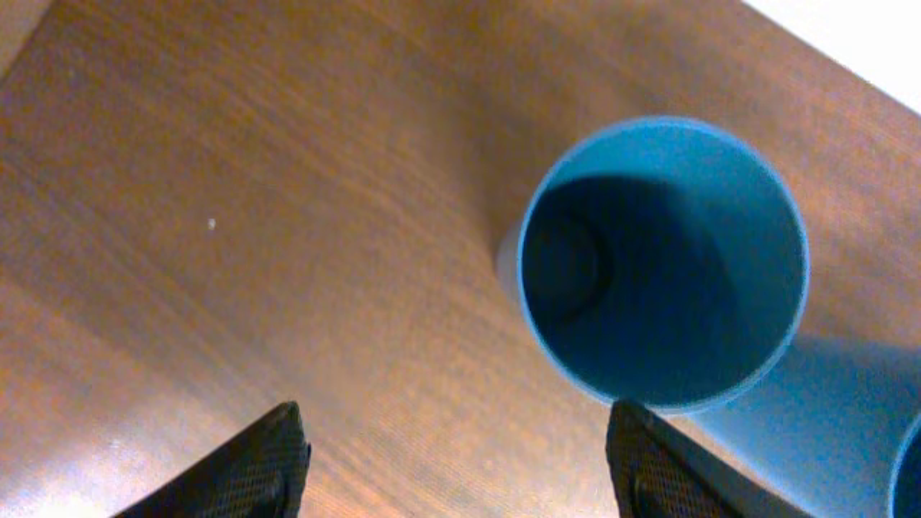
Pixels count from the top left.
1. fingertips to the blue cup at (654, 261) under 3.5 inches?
No
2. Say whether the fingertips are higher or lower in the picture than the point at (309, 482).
Higher
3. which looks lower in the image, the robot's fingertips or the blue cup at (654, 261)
The robot's fingertips
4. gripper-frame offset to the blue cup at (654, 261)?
Right by 4.1 inches, down by 1.6 inches, forward by 6.1 inches
